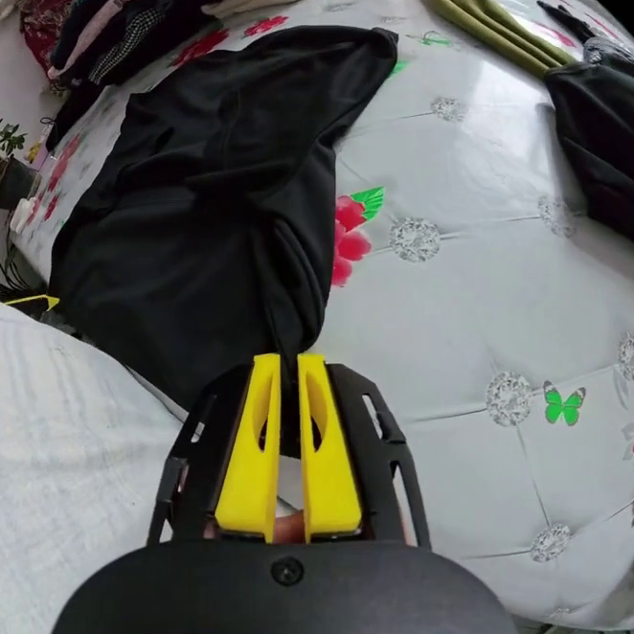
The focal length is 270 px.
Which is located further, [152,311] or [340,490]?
[152,311]

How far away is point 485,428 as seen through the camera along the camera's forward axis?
0.174 metres

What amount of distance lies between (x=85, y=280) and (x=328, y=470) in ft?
1.579

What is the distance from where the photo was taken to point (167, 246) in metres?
0.290

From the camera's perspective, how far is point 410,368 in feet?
0.651

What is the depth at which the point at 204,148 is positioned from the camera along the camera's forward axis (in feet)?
0.925

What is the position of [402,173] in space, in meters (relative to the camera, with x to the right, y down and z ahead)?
(0.079, -0.128, 0.224)

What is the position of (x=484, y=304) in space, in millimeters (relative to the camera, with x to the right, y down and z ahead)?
(129, -14, 191)

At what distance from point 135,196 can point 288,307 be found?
0.327 m

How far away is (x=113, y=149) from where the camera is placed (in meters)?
0.388

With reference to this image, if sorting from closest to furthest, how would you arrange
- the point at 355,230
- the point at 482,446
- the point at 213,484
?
the point at 213,484 → the point at 482,446 → the point at 355,230

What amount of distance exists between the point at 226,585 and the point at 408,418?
0.602 ft

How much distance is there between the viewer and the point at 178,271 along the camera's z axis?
10.91 inches

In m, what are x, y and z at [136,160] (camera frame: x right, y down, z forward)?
(-0.275, -0.269, 0.341)

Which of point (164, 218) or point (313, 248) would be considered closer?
point (313, 248)

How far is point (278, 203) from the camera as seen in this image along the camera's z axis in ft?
0.689

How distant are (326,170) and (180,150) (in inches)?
8.36

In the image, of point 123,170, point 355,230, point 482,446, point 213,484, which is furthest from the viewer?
point 123,170

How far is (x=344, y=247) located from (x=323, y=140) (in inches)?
4.28

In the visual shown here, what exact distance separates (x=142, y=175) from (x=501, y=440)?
524 millimetres

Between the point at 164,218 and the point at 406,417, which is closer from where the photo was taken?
the point at 406,417

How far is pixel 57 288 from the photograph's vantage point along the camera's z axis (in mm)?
365

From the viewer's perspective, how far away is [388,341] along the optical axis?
0.678 ft
